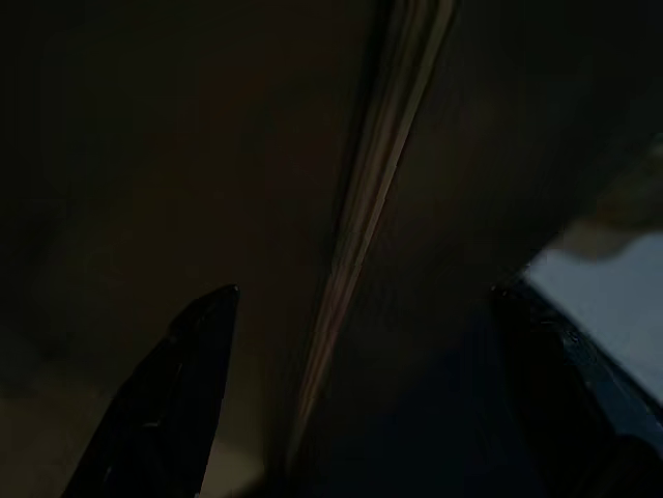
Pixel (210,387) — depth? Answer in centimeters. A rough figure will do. It's about 9 centimeters away.
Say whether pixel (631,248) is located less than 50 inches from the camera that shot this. Yes
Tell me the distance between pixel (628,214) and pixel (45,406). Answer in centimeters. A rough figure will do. 126 centimeters or so.
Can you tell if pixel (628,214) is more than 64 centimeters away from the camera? Yes
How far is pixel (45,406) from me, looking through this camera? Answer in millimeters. The camera is 865 millimeters from pixel (45,406).
